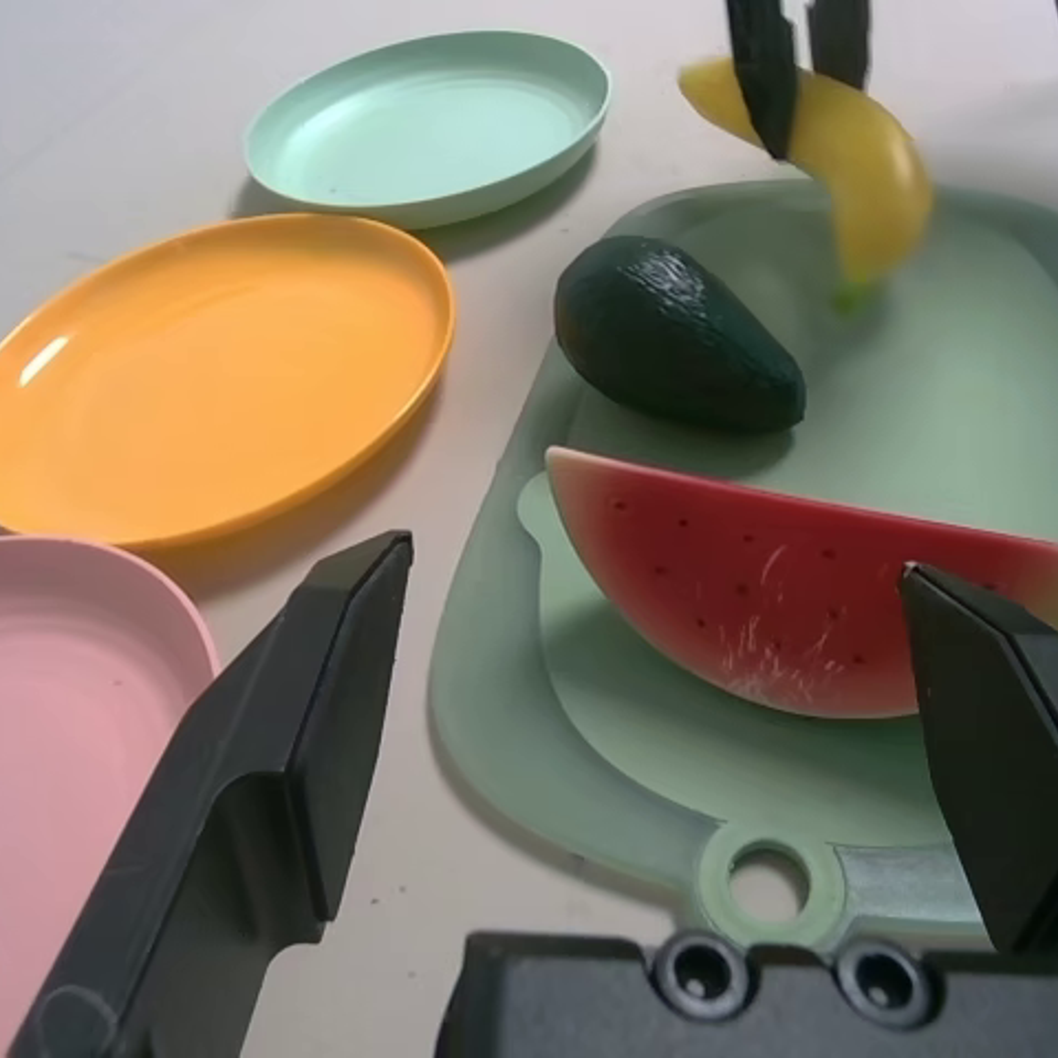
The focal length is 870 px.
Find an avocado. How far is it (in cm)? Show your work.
Position in the image: (655, 331)
Endpoints: (579, 256), (756, 433)
Size in pixels = √((756 - 579)² + (433 - 256)²) = 250 px
Actual size ≈ 8.8 cm
Distance = focal length × actual size / size in pixels = 870 × 8.8 / 250 = 30.6 cm
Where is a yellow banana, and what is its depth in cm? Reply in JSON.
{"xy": [851, 144], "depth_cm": 31.7}
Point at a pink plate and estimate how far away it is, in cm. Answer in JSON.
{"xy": [47, 662], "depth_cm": 27.9}
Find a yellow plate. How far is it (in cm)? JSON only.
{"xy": [190, 391], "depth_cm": 36.8}
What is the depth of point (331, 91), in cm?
50.5
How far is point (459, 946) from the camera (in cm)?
21.3
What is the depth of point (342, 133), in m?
0.493
